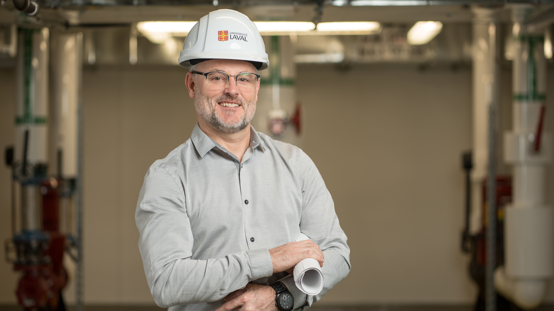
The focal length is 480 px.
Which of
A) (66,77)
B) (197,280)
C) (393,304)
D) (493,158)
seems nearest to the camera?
(197,280)

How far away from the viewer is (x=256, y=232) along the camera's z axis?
1.51 m

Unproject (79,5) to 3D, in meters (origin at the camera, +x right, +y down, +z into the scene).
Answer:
(-1.24, -0.95, 3.05)

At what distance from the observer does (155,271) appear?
133 cm

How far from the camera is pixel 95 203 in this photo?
5.65m

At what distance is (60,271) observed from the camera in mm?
4266

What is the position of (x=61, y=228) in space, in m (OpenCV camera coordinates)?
(-1.96, 0.67, 4.39)

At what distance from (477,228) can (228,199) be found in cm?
373

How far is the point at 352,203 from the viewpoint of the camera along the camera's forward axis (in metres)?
5.71

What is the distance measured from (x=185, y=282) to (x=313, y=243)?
1.26 feet

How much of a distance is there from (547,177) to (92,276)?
211 inches

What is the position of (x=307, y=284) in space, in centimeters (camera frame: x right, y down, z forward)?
(9, 38, 140)

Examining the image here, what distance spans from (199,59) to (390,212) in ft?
14.9

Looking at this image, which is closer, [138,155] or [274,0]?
[274,0]

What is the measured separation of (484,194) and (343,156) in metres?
1.70

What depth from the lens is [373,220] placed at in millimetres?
5699

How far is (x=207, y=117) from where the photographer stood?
153 cm

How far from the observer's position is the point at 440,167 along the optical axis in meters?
5.71

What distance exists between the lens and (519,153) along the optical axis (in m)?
4.03

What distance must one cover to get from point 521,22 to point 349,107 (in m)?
2.31

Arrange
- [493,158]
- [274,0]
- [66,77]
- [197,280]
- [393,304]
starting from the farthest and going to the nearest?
[393,304]
[66,77]
[493,158]
[274,0]
[197,280]

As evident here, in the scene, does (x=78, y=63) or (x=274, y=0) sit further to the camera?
(x=78, y=63)

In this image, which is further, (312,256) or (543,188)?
(543,188)
